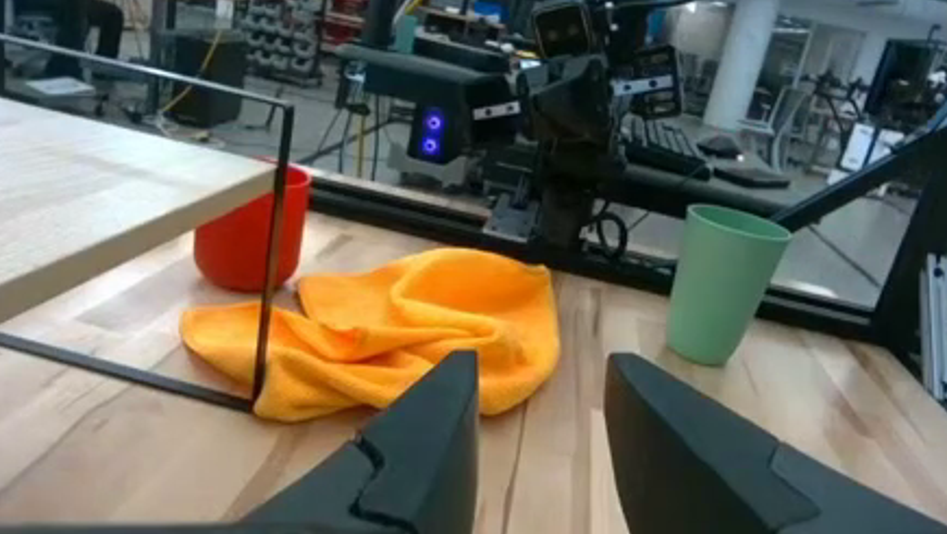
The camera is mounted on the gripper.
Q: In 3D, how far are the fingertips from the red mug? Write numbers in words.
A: Four hundred eighteen millimetres.
